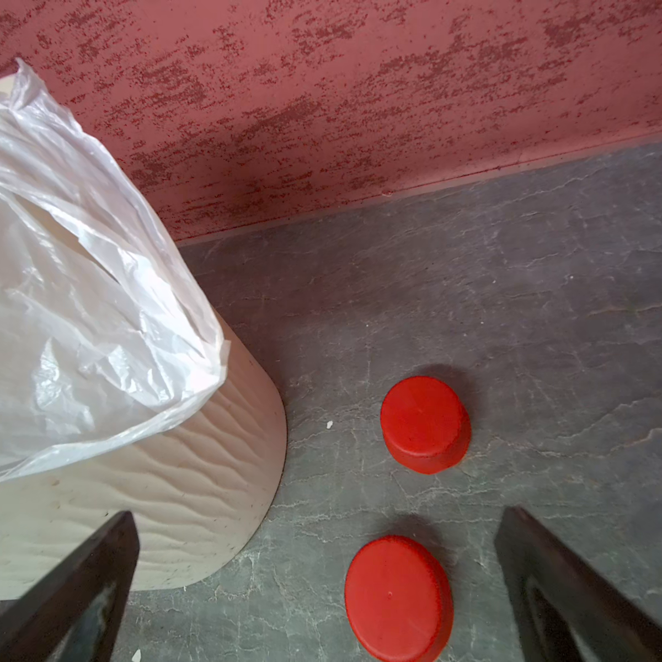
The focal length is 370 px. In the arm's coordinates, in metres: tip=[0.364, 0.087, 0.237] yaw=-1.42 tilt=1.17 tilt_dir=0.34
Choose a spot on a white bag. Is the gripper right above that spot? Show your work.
White bag: at (12, 341)
Where the gripper would land: (435, 598)
Offset right in the image ≈ -0.097 m
Offset up in the image ≈ 0.055 m
Image right, in the arm's axes = (cos(yaw), sin(yaw)) = (cos(-1.42), sin(-1.42)) = (0.150, -0.989)
Image up, in the arm's axes = (-sin(yaw), cos(yaw)) = (0.989, 0.150)
Move = offset right * image right + offset up * image up = -0.097 * (0.150, -0.989) + 0.055 * (0.989, 0.150) = (0.040, 0.104) m
Goal = tip + move = (0.364, 0.087) + (0.040, 0.104) = (0.404, 0.191) m
Distance to move = sqrt(0.040^2 + 0.104^2) = 0.111 m
Lined up (within 0.02 m)? 0.111 >= 0.02, so no
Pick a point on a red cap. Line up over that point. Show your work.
Red cap: at (425, 421)
Where the gripper would land: (435, 598)
Offset right in the image ≈ 0.012 m (measured in the arm's xy plane; from this camera angle, the point appears left of the landing spot)
Offset up in the image ≈ 0.106 m
Image right, in the arm's axes = (cos(yaw), sin(yaw)) = (cos(-1.42), sin(-1.42)) = (0.150, -0.989)
Image up, in the arm's axes = (-sin(yaw), cos(yaw)) = (0.989, 0.150)
Move = offset right * image right + offset up * image up = 0.012 * (0.150, -0.989) + 0.106 * (0.989, 0.150) = (0.107, 0.004) m
Goal = tip + move = (0.364, 0.087) + (0.107, 0.004) = (0.471, 0.091) m
Distance to move = sqrt(0.107^2 + 0.004^2) = 0.107 m
Lined up already (within 0.02 m)? 0.107 >= 0.02, so no
